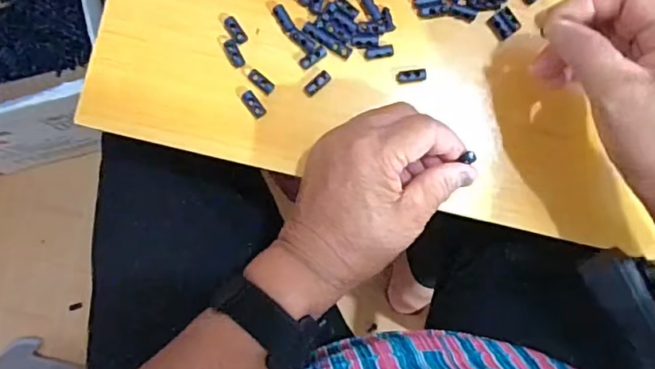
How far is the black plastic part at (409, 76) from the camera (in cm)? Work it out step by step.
Opposite edges: (395, 78), (426, 74)
Actual span: about 2.1 cm
Apparent span = sqrt((426 - 395)^2 + (78 - 74)^2) = 31 px
Focal length: about 550 px
Depth = focal length * actual span / apparent span = 550 * 2.1 / 31 = 37.3 cm
